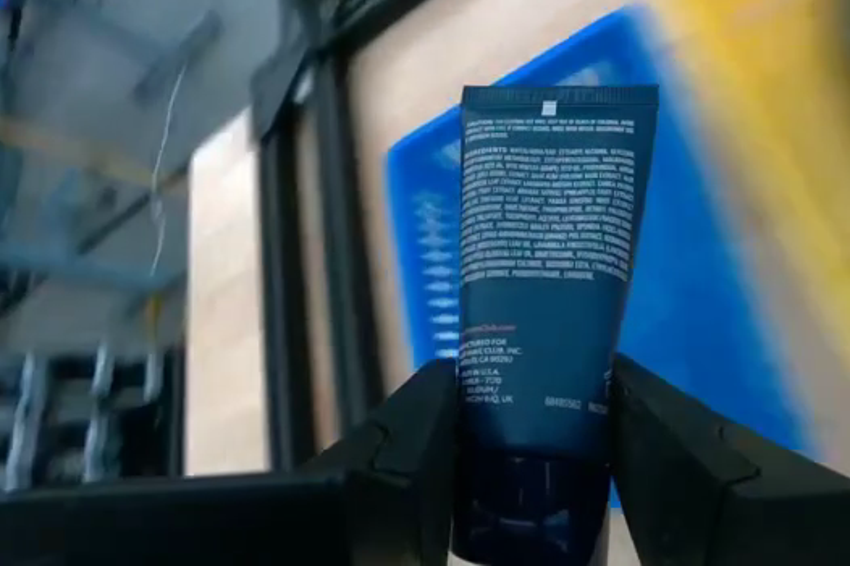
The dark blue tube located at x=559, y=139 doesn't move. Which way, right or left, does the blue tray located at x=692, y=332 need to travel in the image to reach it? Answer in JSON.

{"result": "left"}

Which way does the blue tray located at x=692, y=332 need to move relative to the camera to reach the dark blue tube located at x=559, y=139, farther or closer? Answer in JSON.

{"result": "closer"}

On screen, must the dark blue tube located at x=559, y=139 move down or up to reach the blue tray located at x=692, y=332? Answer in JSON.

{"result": "down"}

